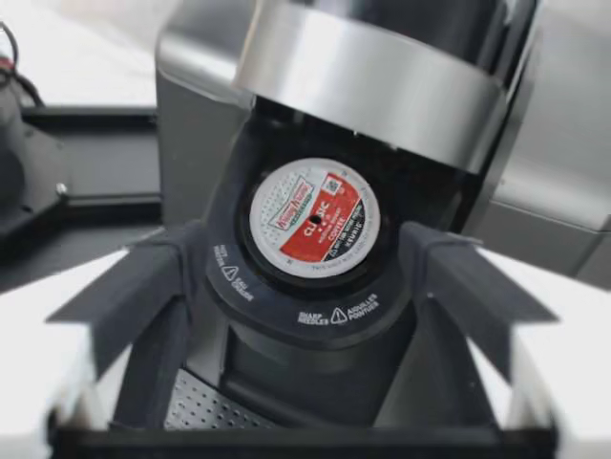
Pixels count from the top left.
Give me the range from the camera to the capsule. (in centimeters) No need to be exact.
24 cm
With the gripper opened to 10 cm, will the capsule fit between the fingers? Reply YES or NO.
YES
